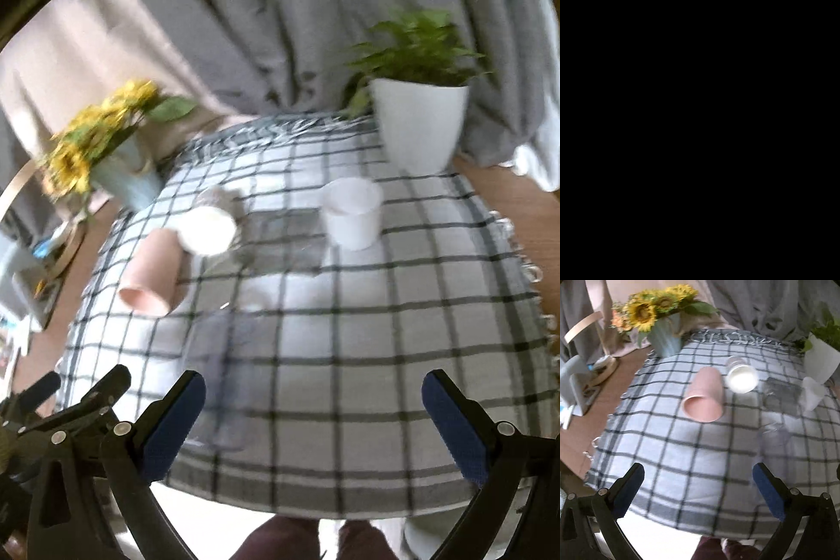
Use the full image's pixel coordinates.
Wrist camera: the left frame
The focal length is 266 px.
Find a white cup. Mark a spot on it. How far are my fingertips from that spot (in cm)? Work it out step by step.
Where the fingertips would meet: at (315, 368), depth ≈ 12.9 cm
White cup: at (352, 214), depth ≈ 25.2 cm
Forward = object depth - fingertip depth = 25.2 - 12.9 = 12.3 cm
Right of the fingertips ≈ 3.8 cm
Down from the fingertips ≈ -11.7 cm
Total distance = √(forward² + right² + down²) = √(12.3² + 3.8² + (-11.7)²) = 17.4 cm
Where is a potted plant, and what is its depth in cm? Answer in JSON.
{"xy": [419, 121], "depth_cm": 27.7}
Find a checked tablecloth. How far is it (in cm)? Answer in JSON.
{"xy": [352, 345], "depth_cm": 24.9}
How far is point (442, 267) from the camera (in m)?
0.273
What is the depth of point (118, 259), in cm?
39.9
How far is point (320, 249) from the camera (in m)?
0.316
